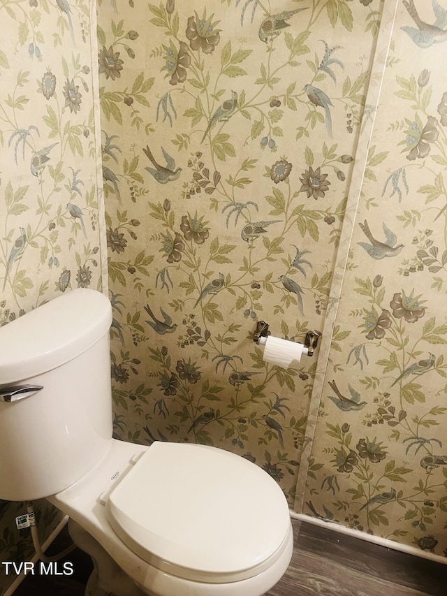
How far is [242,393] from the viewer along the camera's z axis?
50.6 inches

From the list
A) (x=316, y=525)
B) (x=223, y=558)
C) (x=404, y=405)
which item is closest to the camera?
(x=223, y=558)

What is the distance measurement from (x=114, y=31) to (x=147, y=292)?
703 mm

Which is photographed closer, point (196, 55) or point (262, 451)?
point (196, 55)

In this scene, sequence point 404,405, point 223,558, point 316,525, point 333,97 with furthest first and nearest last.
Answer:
point 316,525
point 404,405
point 333,97
point 223,558

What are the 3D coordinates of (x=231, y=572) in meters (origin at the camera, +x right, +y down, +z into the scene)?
(0.02, 0.53, 0.79)

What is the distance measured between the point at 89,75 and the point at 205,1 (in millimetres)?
346

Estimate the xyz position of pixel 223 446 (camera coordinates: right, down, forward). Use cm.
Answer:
(0, 50, 138)

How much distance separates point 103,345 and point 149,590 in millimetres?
520

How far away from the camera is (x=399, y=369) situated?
3.67 feet

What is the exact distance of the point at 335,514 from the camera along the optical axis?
135 cm

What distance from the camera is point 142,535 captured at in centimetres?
83

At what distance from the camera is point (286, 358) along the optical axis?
3.65ft

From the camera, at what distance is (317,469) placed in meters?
1.31

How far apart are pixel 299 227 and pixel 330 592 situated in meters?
1.05

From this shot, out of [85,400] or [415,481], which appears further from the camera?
[415,481]

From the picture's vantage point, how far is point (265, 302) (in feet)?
3.83

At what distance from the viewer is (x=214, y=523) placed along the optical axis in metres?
0.86

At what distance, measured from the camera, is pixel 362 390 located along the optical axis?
1.17 m

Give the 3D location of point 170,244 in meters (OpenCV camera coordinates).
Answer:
(-0.15, -0.16, 1.19)

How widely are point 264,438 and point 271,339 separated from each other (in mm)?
385

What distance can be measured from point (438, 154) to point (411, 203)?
118 mm

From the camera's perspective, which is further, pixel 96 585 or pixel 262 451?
pixel 262 451
